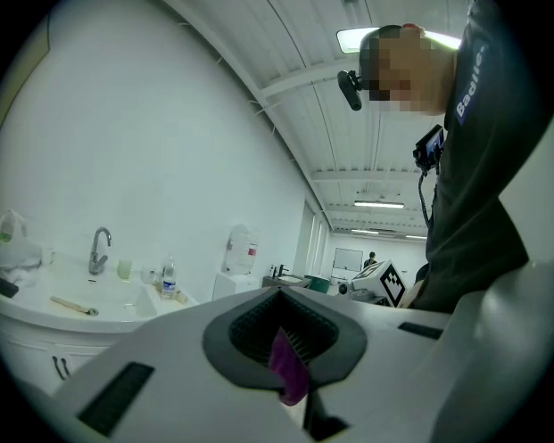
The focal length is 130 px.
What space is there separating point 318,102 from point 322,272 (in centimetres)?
498.6

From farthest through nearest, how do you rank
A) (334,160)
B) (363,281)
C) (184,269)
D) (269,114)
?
(334,160)
(269,114)
(184,269)
(363,281)

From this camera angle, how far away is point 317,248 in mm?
4055

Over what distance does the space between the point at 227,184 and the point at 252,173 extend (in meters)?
0.407

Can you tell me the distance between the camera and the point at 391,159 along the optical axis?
1.827 meters

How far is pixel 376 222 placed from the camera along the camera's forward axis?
13.268 ft

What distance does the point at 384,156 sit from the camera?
183.1cm

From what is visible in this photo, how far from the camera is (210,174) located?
105.9 centimetres

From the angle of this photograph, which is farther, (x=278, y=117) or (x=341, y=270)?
(x=341, y=270)

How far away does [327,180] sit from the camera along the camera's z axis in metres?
2.713

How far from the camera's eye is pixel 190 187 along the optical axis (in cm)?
92.2

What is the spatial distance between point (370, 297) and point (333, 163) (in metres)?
2.785

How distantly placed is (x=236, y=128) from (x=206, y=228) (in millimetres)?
1080

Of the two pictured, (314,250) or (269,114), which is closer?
(269,114)

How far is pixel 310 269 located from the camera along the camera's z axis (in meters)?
3.857

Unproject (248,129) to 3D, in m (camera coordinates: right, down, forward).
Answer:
(-0.336, -1.080, 1.385)

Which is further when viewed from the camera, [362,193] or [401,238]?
[401,238]

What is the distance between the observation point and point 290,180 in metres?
2.386

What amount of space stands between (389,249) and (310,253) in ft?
9.819

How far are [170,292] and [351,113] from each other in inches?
97.29

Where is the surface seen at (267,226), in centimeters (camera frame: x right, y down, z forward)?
(-13.6, 7.4, 184.7)

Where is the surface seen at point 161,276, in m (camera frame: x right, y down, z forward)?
(-0.811, 0.387, 0.738)

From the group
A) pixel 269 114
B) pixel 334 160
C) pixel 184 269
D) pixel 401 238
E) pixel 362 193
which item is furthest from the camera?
pixel 401 238
